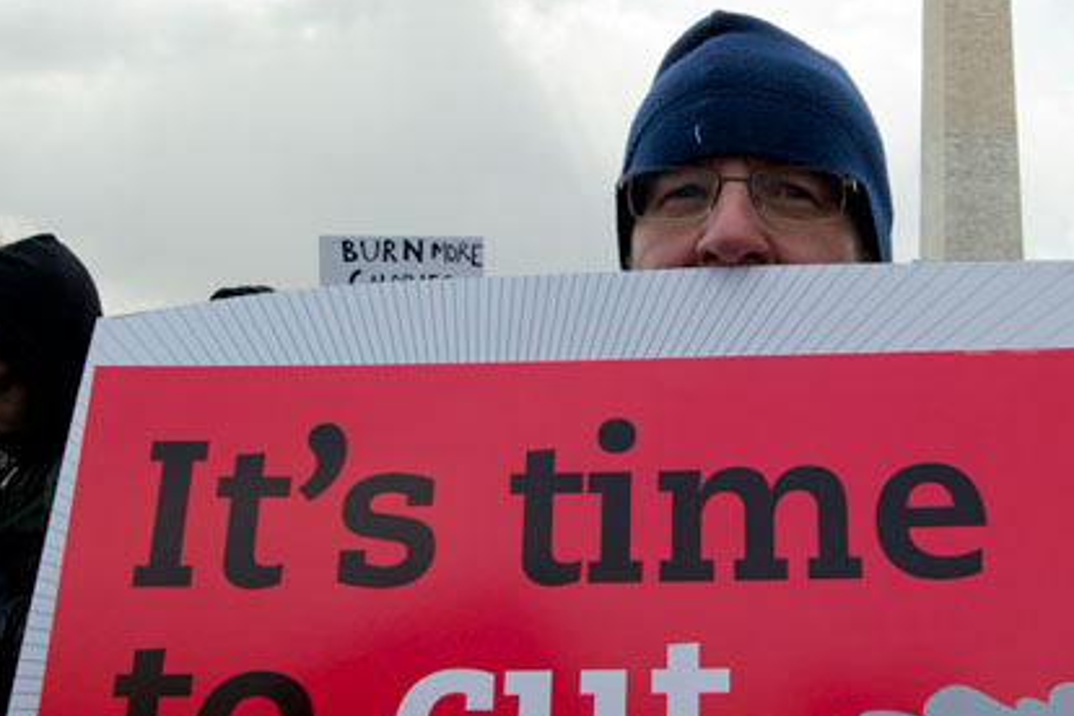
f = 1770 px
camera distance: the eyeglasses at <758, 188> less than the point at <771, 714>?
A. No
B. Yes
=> A.
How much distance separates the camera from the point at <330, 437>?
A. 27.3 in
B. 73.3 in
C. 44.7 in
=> A.
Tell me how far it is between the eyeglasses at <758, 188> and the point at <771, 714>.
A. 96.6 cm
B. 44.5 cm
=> B.
